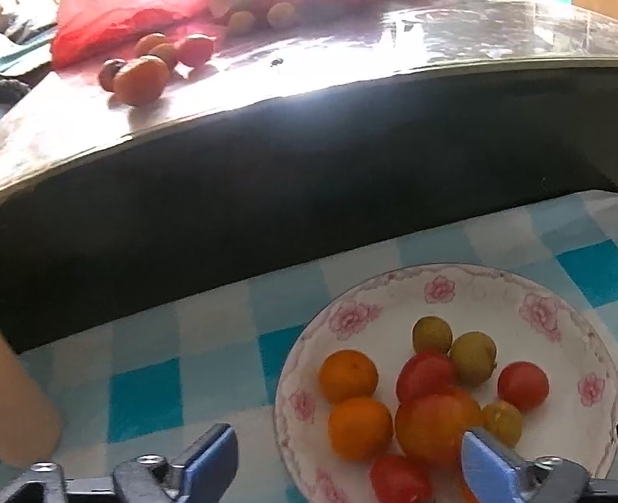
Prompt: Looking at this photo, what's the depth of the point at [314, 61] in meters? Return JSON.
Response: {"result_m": 0.315}

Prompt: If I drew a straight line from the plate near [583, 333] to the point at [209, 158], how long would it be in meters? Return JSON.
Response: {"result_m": 0.242}

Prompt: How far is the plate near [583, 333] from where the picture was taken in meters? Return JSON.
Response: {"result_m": 0.241}

